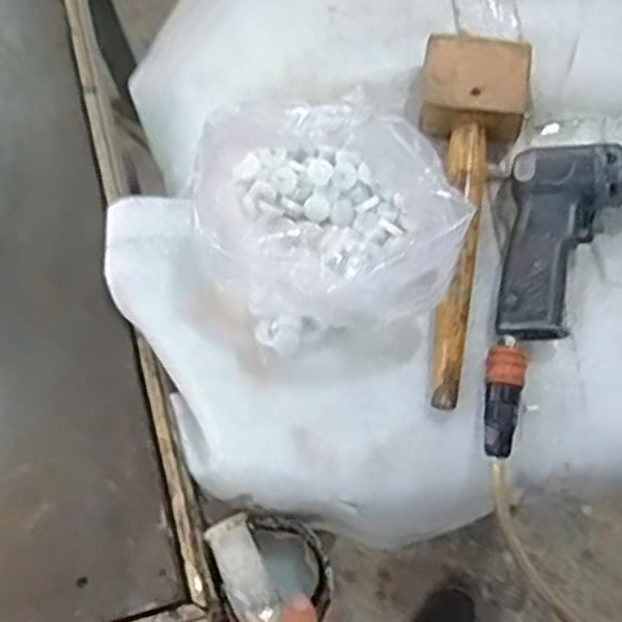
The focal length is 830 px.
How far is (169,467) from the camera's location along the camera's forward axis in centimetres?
57.6

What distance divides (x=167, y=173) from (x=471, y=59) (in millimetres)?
258

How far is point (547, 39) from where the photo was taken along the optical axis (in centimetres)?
66.1

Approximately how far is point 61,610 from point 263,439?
0.170 meters

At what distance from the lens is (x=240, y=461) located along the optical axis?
576 millimetres

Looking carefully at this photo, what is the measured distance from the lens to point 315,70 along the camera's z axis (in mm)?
678

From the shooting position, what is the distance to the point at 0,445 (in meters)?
0.579

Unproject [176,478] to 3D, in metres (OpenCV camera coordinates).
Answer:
(-0.093, 0.115, 0.574)

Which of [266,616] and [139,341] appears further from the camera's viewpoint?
[139,341]

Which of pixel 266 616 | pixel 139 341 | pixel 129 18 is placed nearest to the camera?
pixel 266 616

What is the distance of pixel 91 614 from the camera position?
1.754 ft

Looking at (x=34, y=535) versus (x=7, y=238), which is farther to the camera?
(x=7, y=238)

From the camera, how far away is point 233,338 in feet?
1.931

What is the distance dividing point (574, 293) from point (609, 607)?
2.566 ft

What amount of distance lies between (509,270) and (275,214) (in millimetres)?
172

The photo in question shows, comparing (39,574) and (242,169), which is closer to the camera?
(39,574)

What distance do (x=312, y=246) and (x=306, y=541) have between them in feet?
0.694

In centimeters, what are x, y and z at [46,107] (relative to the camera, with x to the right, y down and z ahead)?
(-20.9, -16.0, 65.8)

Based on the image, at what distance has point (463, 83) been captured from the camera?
61.3 centimetres

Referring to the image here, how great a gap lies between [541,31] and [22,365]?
0.481m

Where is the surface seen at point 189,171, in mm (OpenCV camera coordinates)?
(-97, -112, 667)

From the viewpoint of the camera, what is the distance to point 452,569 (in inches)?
47.86

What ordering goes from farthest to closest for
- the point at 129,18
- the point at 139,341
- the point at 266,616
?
1. the point at 129,18
2. the point at 139,341
3. the point at 266,616
